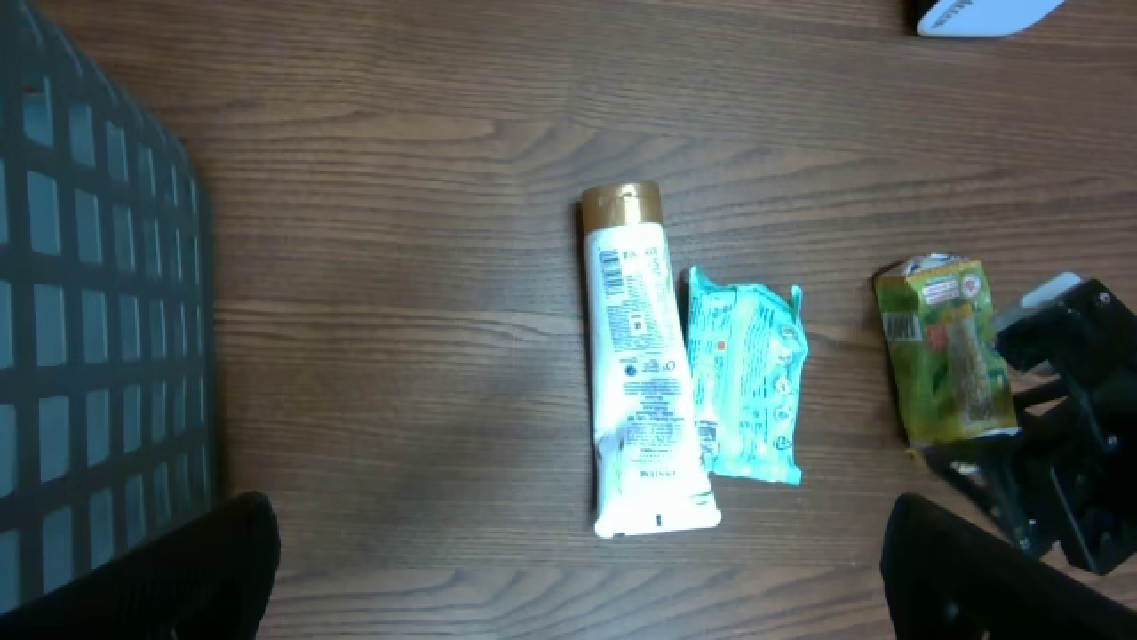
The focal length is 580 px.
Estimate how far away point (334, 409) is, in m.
0.350
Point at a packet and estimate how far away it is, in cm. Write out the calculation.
Location: (946, 347)
Edge pixels: (926, 256), (962, 437)
Size in the image = √((962 - 926)² + (437 - 256)²) = 185 px
Actual size ≈ 11.5 cm
Depth = focal length × actual size / size in the image = 580 × 11.5 / 185 = 36.1 cm
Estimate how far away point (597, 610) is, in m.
0.366
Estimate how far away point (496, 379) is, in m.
0.363
